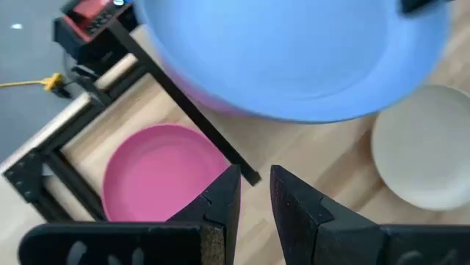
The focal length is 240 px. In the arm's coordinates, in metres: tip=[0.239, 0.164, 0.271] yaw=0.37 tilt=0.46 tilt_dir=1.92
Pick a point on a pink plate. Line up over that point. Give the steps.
Pink plate: at (167, 163)
Spot straight below the gripper: (247, 168)
Gap right in the picture ≈ -0.123 m
Gap up in the picture ≈ 0.004 m
Picture right, in the arm's axes = (cos(yaw), sin(yaw)) = (cos(0.37), sin(0.37)) = (0.932, 0.362)
Picture up, in the arm's axes = (-sin(yaw), cos(yaw)) = (-0.362, 0.932)
Move = gap right × picture right + gap up × picture up = -0.123 × (0.932, 0.362) + 0.004 × (-0.362, 0.932) = (-0.116, -0.041) m
Target = tip + move = (0.239, 0.164) + (-0.116, -0.041) = (0.123, 0.123) m
Distance to move = √((-0.116)² + (-0.041)²) = 0.123 m
Lined up to begin with (within 0.02 m)? 0.123 ≥ 0.02, so no
